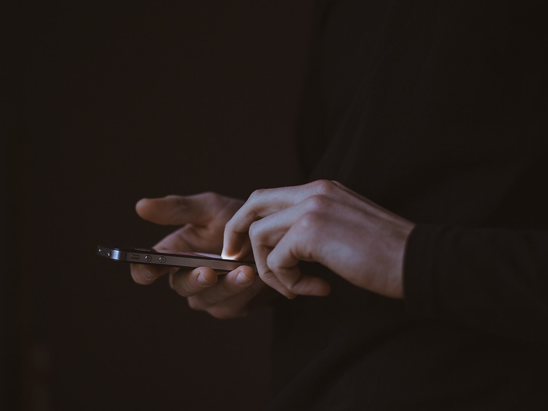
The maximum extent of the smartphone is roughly 0.12 m.
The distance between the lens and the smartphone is 0.52 m.
